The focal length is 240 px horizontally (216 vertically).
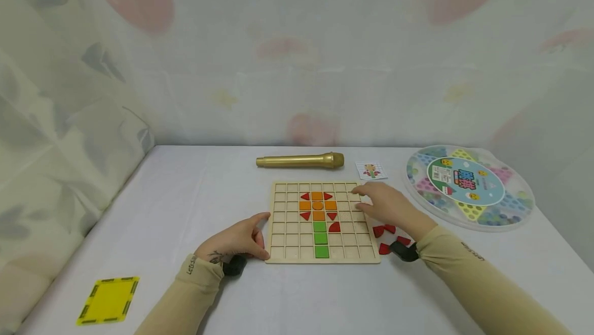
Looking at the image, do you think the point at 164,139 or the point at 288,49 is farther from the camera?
the point at 164,139

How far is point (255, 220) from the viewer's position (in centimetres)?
48.9

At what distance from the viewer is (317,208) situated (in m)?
0.55

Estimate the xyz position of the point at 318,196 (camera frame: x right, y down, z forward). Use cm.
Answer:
(5.2, 7.8, 57.8)

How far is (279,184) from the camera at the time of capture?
61.6 cm

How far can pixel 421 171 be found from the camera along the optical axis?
0.62m

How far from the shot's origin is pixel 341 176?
0.63 m

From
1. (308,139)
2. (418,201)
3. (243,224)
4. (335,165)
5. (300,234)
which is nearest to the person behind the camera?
(243,224)

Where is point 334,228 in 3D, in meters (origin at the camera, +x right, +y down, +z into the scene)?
(0.080, 0.145, 0.517)

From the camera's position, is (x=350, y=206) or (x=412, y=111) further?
(x=412, y=111)

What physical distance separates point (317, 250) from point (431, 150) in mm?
470

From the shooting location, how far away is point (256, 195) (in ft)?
1.93

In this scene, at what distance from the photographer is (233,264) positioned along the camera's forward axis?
1.469 feet

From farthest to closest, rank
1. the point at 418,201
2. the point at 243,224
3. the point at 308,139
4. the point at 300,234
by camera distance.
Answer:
1. the point at 308,139
2. the point at 418,201
3. the point at 300,234
4. the point at 243,224

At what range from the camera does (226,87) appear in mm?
605

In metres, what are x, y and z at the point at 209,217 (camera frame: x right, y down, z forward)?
(-0.202, 0.128, 0.547)

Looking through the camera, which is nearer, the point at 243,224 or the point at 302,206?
the point at 243,224

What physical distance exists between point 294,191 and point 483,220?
42.1 centimetres

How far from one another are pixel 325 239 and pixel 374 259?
10.3 cm

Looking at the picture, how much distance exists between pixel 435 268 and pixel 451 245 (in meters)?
0.04

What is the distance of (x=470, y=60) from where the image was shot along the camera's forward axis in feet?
1.80

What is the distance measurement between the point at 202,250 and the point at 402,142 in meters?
0.64

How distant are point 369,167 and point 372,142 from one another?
11.2 cm
